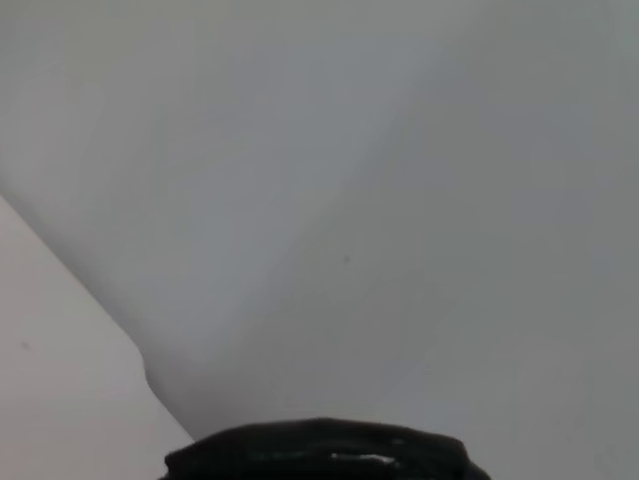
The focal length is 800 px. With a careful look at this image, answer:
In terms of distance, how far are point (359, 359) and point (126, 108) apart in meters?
0.29

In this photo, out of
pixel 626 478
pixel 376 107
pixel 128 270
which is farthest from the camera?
pixel 128 270

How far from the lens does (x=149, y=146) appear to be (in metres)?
0.63

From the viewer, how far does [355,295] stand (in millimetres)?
520

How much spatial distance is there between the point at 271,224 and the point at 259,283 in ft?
0.14

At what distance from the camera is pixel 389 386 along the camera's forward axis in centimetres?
50.0

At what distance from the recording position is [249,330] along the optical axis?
562 mm

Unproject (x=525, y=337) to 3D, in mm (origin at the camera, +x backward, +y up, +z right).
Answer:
(-457, -56, 118)

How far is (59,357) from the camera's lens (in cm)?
52.9

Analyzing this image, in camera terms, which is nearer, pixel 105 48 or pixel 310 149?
pixel 310 149

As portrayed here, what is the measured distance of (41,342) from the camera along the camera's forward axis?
1.751 feet

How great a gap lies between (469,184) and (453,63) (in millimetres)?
77

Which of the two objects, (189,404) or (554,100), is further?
(189,404)

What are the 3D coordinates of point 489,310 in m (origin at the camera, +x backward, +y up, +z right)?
(-0.470, -0.041, 0.100)

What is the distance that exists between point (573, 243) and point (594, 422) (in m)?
0.10

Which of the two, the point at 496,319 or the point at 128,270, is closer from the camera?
the point at 496,319

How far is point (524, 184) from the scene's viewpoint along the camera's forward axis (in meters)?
0.47

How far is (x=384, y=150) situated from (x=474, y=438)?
0.613 feet

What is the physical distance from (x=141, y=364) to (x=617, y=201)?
0.34m

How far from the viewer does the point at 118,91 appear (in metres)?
0.65

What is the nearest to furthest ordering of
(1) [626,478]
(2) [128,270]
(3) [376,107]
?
(1) [626,478] → (3) [376,107] → (2) [128,270]

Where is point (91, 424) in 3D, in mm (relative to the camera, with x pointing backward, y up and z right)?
(-484, -110, -135)

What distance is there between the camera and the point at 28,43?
718 mm
